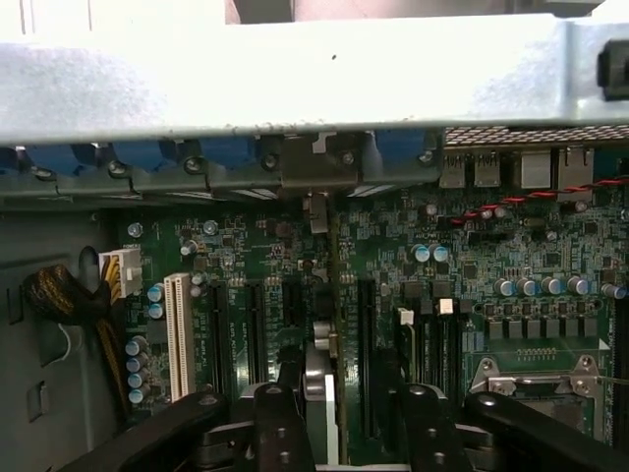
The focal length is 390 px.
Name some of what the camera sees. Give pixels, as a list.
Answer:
- silver bracket (316, 210)
- gpu (322, 379)

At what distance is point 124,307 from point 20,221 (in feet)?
0.253

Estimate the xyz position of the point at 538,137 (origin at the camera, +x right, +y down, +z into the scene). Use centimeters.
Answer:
(9.5, -4.4, 16.3)

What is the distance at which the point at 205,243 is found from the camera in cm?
21.2

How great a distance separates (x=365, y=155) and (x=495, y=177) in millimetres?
122

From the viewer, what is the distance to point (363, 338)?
0.701ft

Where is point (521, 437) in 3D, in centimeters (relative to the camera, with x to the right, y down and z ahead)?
(4.7, 4.4, 8.6)

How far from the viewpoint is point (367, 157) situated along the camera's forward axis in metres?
0.100

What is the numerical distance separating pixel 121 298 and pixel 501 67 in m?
0.209

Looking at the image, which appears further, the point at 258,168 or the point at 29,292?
the point at 29,292

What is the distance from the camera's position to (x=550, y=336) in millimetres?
207

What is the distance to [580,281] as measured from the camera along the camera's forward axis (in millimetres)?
204

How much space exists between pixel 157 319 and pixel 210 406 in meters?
0.130

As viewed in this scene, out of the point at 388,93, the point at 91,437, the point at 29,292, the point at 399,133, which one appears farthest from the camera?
the point at 91,437

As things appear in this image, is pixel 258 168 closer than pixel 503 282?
Yes

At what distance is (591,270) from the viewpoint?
0.212 meters

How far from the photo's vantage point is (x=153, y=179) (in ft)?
0.335

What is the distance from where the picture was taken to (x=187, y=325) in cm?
20.6
